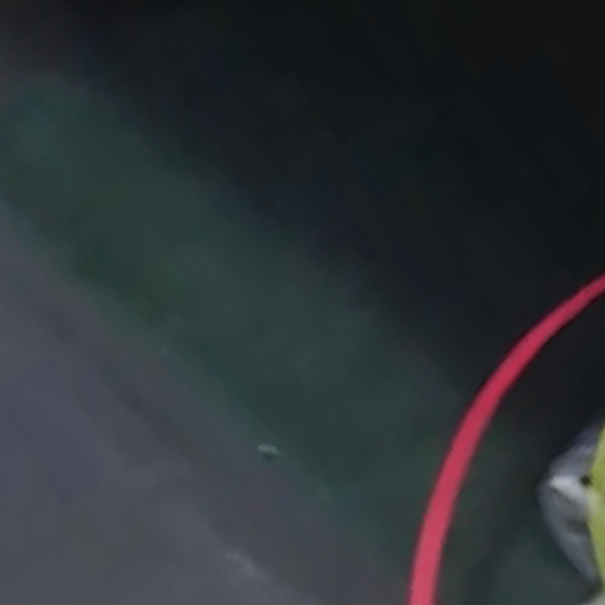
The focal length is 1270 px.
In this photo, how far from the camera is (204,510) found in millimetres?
476

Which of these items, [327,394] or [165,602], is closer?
[165,602]

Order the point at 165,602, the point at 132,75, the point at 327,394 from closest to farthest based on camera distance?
the point at 165,602
the point at 327,394
the point at 132,75

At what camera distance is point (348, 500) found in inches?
18.68

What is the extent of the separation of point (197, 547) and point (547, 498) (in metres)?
0.126

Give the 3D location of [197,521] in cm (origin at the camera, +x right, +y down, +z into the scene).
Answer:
(-3.9, 8.2, 47.3)

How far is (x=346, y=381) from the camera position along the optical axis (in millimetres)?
500

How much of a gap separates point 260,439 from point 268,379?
0.026 meters

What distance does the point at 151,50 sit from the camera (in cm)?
57.9

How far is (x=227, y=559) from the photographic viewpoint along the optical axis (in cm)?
46.0

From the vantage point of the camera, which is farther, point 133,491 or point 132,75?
point 132,75

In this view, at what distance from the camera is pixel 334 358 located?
0.506 m

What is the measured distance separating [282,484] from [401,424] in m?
0.052

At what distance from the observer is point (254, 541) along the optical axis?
46.6 centimetres

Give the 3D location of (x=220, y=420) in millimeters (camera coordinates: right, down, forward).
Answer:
(-32, 46, 493)

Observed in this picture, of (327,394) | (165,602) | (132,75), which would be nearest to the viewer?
(165,602)

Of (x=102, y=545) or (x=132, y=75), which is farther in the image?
(x=132, y=75)

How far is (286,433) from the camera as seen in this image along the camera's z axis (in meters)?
0.490

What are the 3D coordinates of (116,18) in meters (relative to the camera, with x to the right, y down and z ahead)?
(-0.086, -0.132, 0.584)

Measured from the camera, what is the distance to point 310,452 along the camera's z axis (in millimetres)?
486

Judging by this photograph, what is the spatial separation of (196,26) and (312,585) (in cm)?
26.9

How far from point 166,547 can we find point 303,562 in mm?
50

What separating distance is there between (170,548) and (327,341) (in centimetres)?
10.6
